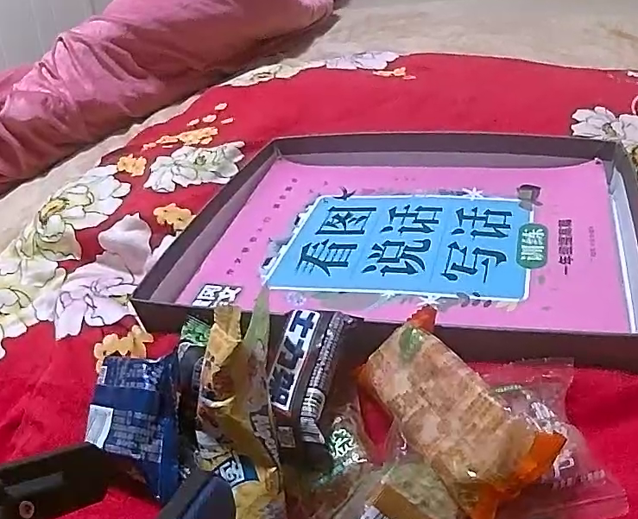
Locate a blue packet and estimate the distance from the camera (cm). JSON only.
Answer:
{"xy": [135, 421], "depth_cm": 23.5}

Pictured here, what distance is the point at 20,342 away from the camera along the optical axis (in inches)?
14.37

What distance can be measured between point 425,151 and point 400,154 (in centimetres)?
2.2

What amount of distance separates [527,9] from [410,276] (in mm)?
1085

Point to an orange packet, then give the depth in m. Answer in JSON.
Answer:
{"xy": [455, 408], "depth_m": 0.189}

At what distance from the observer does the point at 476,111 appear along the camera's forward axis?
534 millimetres

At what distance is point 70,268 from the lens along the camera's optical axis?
1.477ft

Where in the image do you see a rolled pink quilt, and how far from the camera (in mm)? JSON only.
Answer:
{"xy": [101, 80], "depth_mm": 789}

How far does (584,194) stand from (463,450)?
0.26 meters

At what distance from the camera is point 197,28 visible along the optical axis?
2.761ft

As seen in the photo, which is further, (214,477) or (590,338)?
(590,338)

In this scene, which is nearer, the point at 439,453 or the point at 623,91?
the point at 439,453

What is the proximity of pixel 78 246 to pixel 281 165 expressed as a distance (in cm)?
20.0

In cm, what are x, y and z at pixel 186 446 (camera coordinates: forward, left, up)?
(23.8, 6.7, -8.6)

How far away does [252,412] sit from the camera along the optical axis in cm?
19.2

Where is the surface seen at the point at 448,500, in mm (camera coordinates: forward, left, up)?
(178, -45, -89)

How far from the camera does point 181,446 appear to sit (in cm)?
23.8

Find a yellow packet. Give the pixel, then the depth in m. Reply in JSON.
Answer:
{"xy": [243, 452], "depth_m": 0.194}

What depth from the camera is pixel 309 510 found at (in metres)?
0.21

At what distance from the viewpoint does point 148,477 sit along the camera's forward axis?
0.23 metres

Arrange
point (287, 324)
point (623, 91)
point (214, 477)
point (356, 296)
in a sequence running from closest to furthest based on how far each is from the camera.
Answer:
point (214, 477) → point (287, 324) → point (356, 296) → point (623, 91)

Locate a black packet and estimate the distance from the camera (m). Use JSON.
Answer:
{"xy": [312, 378], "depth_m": 0.226}
